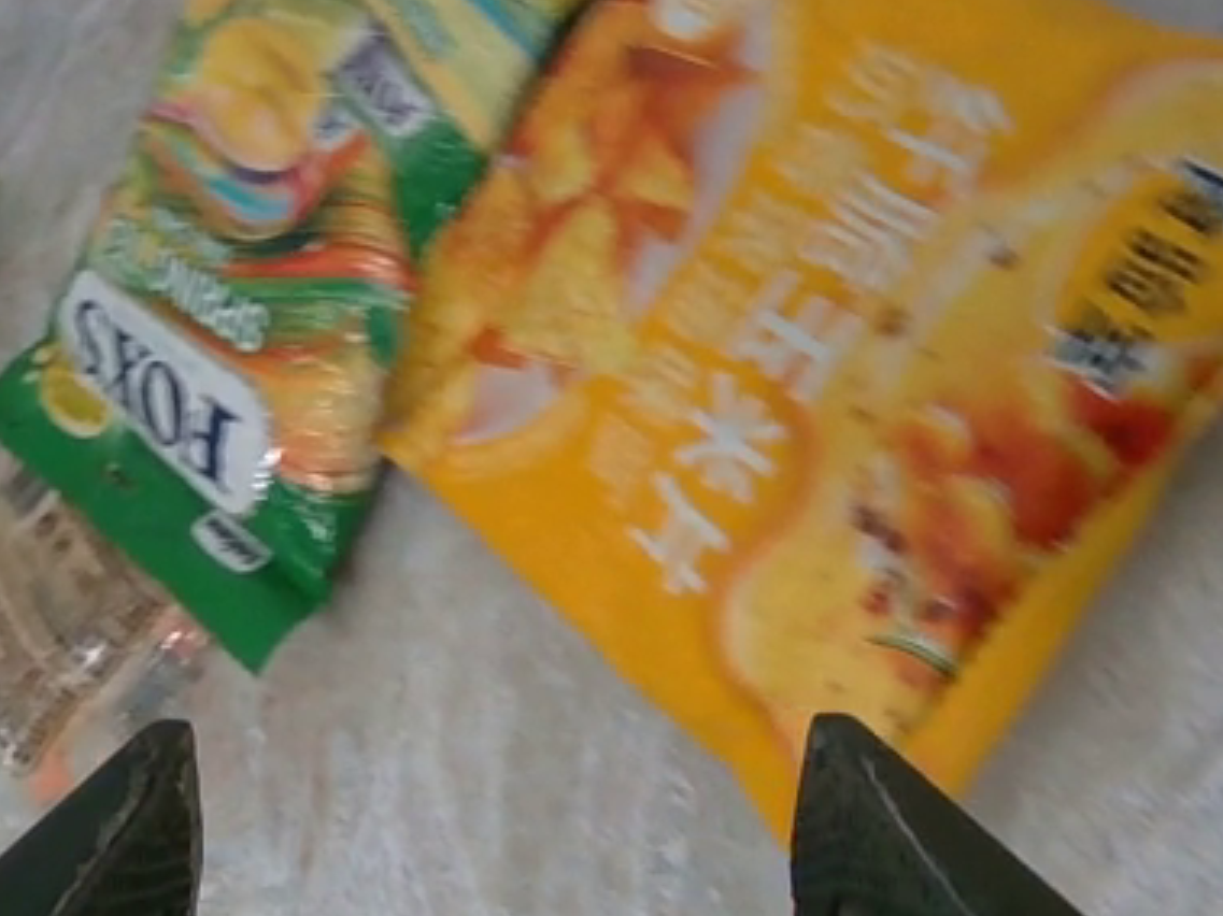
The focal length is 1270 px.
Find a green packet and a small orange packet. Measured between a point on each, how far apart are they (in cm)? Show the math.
Green packet: pixel (356, 49), depth ≈ 26.7 cm
Small orange packet: pixel (853, 288), depth ≈ 18.4 cm
Difference in the image plane ≈ 9.6 cm
Depth difference = 26.7 − 18.4 = 8.3 cm
Total distance = √(difference in the image plane² + depth difference²) = √(9.6² + 8.3²) = 12.7 cm
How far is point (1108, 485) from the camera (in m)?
0.157
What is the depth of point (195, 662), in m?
0.297
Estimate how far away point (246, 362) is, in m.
0.271
